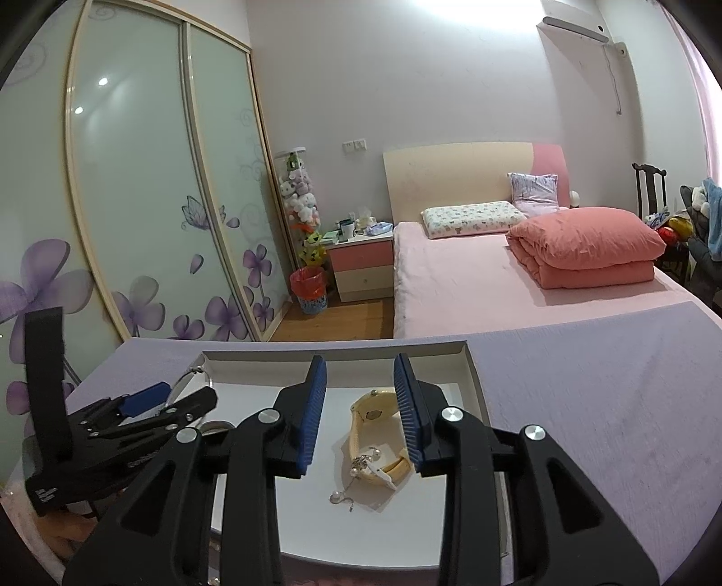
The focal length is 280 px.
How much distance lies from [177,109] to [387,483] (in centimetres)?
169.3

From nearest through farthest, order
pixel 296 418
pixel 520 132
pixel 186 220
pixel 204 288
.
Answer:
pixel 296 418 < pixel 186 220 < pixel 204 288 < pixel 520 132

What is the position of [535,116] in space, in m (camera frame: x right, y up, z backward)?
(1.382, 1.397, -1.541)

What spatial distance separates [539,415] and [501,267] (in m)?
1.094

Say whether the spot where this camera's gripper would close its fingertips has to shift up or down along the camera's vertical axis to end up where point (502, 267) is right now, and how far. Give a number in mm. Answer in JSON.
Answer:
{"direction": "up", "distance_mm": 151}

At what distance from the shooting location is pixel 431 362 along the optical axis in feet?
0.890

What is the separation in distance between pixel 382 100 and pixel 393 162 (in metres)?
0.516

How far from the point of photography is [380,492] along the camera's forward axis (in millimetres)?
166

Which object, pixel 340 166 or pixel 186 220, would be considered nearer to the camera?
pixel 186 220

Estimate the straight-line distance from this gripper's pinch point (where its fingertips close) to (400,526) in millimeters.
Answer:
126

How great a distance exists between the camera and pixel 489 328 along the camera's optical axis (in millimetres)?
804

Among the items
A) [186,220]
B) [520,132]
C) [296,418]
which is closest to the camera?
[296,418]

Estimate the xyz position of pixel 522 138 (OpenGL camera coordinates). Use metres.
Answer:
(1.258, 1.199, -1.651)

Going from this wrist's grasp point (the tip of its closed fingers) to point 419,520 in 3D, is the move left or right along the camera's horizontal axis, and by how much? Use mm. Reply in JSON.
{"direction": "right", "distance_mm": 39}

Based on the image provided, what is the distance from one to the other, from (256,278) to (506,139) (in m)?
2.105

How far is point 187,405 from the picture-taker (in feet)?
0.504

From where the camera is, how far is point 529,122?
1580 mm

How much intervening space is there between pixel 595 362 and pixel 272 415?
317mm

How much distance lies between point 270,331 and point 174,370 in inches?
60.13

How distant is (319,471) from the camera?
191mm

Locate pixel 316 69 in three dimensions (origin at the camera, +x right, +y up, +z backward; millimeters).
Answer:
(-349, 1746, -1635)

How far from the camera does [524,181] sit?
164.7cm

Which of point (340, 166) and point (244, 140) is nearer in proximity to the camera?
point (244, 140)

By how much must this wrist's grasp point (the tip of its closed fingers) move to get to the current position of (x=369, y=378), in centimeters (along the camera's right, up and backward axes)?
(0.8, -5.3, -15.1)

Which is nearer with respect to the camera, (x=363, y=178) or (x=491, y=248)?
(x=491, y=248)

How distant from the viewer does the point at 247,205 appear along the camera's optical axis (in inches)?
66.24

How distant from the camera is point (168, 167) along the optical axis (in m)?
1.007
